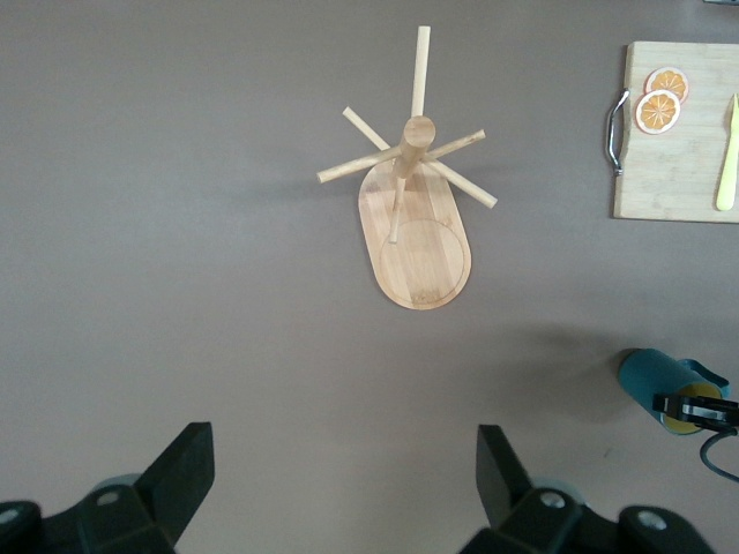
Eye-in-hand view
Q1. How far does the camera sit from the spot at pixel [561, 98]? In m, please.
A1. 0.622 meters

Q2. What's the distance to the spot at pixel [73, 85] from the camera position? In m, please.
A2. 0.613 meters

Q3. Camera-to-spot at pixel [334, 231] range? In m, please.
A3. 0.635 meters

